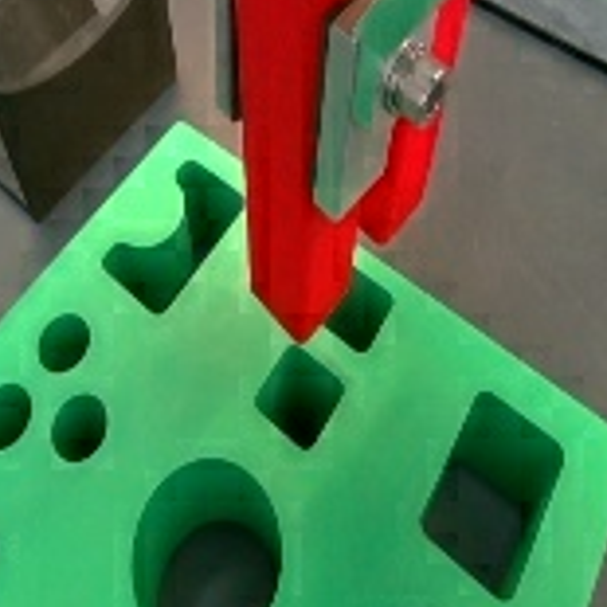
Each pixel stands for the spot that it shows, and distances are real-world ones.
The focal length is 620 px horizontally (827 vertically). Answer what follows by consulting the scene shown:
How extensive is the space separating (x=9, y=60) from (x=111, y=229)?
172mm

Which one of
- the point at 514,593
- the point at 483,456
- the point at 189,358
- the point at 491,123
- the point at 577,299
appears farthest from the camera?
the point at 491,123

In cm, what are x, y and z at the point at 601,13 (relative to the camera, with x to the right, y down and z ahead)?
(18.9, -13.9, 39.4)

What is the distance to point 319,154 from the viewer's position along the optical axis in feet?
0.48

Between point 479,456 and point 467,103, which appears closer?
point 479,456

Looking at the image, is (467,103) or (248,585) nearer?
(248,585)

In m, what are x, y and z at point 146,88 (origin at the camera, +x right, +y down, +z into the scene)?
(-0.099, -0.102, 0.376)

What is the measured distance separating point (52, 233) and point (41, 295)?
0.09 meters

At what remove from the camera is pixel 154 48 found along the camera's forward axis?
368 mm

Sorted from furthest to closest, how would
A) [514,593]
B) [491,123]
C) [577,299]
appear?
[491,123], [577,299], [514,593]

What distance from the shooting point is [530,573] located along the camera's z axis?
216mm

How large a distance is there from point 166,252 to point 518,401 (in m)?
0.16

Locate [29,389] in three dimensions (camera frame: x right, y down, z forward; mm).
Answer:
(-111, 26, 241)

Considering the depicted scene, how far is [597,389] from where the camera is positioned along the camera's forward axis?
0.30 meters

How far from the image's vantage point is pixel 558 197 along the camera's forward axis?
13.95 inches

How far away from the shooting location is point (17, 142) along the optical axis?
30.7cm

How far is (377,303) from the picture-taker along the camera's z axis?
27.2cm

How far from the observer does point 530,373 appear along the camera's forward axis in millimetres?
249

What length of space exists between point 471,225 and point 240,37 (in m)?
0.23

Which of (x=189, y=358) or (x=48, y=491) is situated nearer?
(x=48, y=491)

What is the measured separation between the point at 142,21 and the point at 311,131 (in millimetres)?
248

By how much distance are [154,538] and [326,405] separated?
8.0 cm

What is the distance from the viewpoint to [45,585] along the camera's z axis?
210 mm
